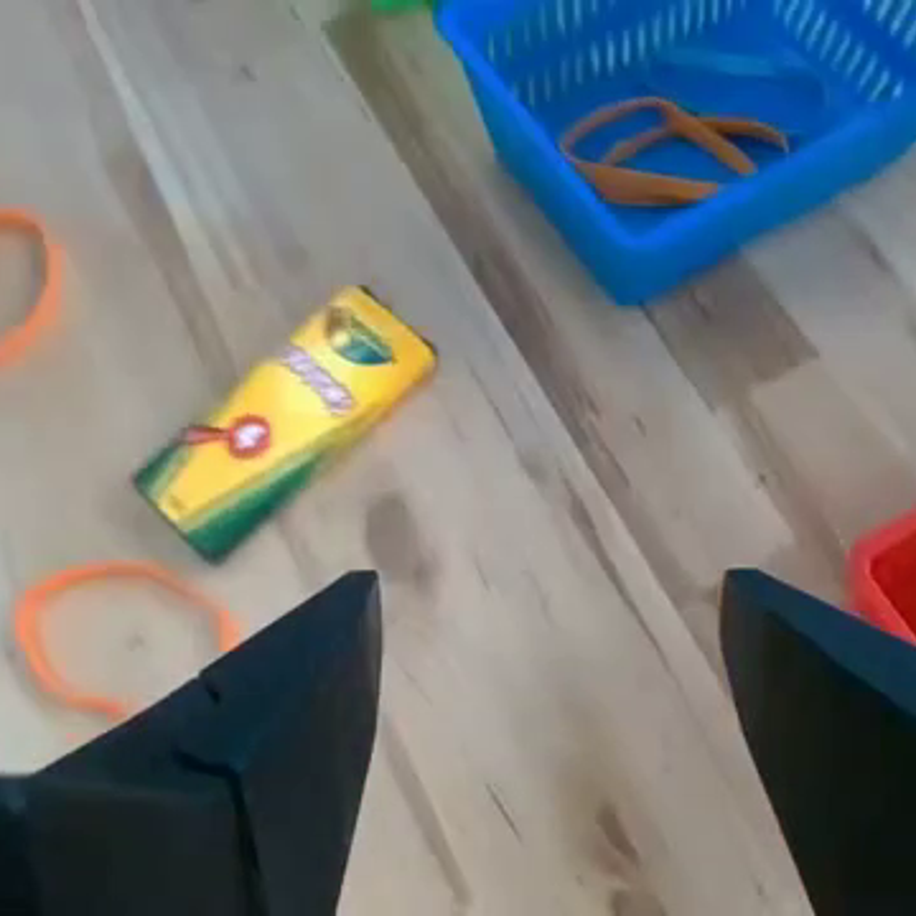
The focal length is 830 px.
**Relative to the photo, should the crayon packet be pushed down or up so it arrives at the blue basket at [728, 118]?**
Up

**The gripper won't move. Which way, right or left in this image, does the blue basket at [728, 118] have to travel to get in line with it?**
Left

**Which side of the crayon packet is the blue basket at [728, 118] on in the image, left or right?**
Right

